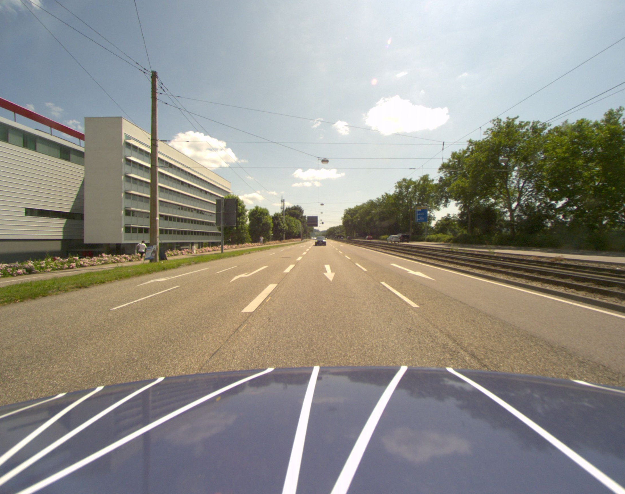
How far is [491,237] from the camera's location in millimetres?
36467

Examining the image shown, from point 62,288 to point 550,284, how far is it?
614 inches

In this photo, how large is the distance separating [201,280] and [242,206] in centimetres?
3028

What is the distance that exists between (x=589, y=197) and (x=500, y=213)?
11774 millimetres

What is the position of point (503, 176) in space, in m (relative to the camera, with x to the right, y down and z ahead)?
(23.50, -8.72, 31.09)

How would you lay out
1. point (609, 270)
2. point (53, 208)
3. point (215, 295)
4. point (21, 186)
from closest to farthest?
point (215, 295), point (609, 270), point (21, 186), point (53, 208)

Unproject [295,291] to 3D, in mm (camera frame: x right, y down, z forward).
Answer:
(-527, 1345, 8012)

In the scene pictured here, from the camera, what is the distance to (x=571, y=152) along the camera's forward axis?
2293cm

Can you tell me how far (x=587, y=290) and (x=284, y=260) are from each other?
15.2 metres

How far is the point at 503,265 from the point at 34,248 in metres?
74.2

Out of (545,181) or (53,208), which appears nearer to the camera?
(545,181)

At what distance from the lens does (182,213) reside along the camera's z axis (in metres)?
72.0

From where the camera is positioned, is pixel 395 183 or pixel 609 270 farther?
pixel 395 183

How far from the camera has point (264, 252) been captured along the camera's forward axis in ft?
95.9

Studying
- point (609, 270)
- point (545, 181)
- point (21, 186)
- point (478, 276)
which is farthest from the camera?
point (21, 186)

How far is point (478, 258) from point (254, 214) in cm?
4202

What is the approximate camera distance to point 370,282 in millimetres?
9096

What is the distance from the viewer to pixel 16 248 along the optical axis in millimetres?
48473

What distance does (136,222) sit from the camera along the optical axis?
5453 centimetres

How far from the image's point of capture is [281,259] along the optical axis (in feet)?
63.3

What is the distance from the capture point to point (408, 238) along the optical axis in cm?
5143

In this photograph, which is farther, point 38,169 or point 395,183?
point 395,183

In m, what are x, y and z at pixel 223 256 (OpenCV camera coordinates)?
(-7.61, 0.75, 22.36)
